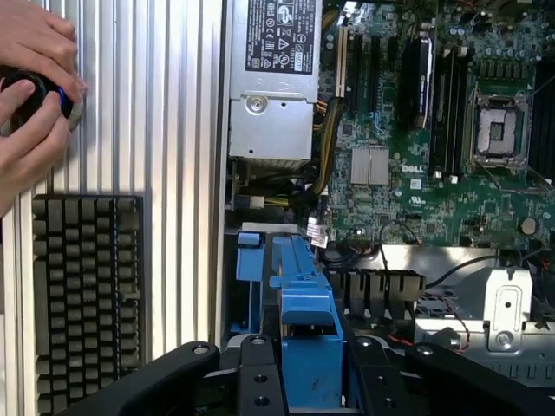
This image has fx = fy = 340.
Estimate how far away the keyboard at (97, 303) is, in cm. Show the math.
Real span ≈ 12.2 cm
Edges: (35, 305), (142, 302)
Span in pixels = √((142 − 35)² + (305 − 302)²) = 107 px
Depth = focal length × real span ÷ span in pixels = 340 × 12.2 ÷ 107 = 38.8 cm
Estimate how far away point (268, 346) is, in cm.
10.4
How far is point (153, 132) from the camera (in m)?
0.42
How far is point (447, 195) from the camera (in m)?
0.42
